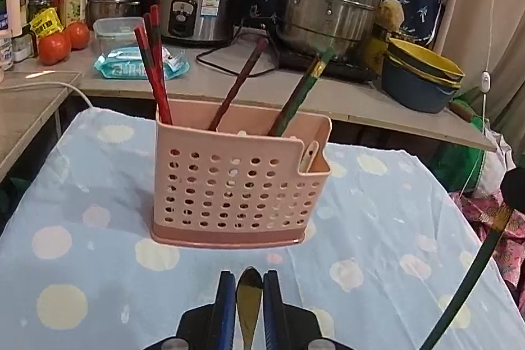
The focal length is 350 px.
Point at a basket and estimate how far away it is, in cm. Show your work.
Pixel: (230, 187)
Endpoints: (155, 171), (325, 181)
Size in the image = sqrt((325 - 155)**2 + (181 - 171)**2) = 170 px
Real size ~ 17.9 cm
Depth = focal length * real size / size in the image = 350 * 17.9 / 170 = 36.9 cm
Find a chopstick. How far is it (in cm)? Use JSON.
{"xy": [261, 45], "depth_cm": 33.7}
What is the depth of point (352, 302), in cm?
35.9
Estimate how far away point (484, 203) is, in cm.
90.2
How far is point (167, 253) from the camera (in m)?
0.36
